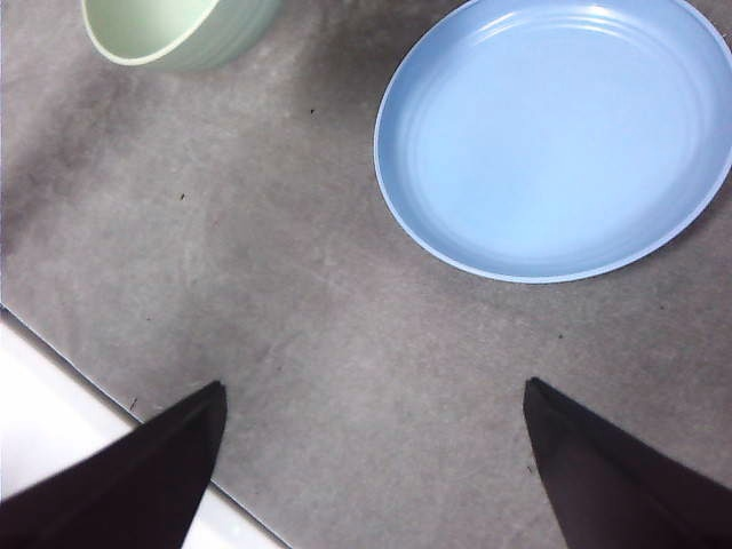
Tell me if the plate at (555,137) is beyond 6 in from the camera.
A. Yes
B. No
A. Yes
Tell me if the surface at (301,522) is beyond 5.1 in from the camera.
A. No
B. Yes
B. Yes
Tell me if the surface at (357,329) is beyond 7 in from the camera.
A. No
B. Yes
B. Yes
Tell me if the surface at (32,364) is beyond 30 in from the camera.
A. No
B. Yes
A. No
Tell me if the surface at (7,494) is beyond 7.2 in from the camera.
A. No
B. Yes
B. Yes
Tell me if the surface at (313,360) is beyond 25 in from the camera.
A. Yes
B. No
B. No
